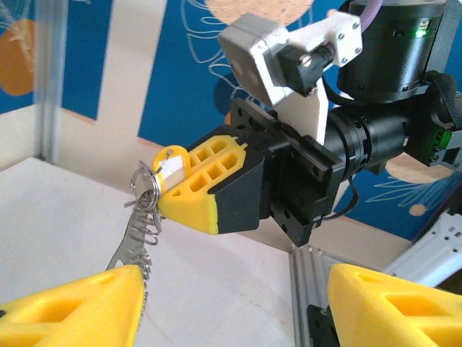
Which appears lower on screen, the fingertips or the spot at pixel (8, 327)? The spot at pixel (8, 327).
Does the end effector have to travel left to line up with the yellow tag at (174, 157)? Yep.
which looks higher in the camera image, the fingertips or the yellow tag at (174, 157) The yellow tag at (174, 157).
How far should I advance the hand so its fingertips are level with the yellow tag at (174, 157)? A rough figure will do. Approx. 0.08 m.
